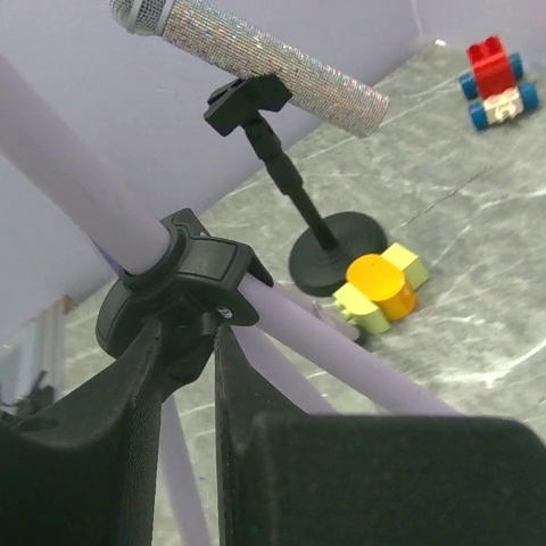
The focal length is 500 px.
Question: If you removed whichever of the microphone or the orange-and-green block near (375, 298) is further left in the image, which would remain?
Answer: the orange-and-green block

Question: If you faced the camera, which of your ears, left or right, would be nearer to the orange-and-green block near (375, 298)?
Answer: left

